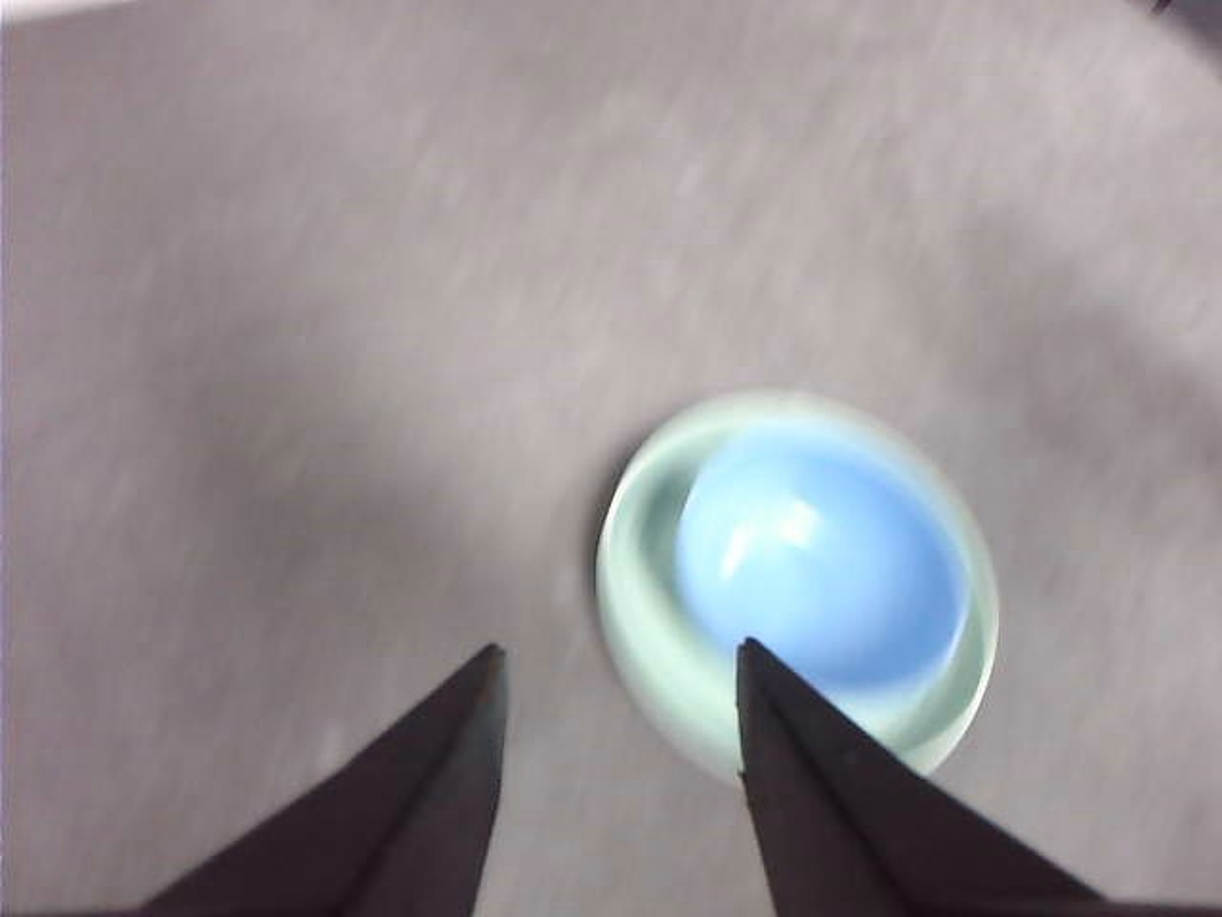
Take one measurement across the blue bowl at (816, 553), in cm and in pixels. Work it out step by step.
True size ~ 14.2 cm
Edge pixels: (686, 501), (966, 616)
Apparent size = sqrt((966 - 686)**2 + (616 - 501)**2) = 303 px
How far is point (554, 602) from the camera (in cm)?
41.7
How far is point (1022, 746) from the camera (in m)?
0.432
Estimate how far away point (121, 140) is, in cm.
49.0
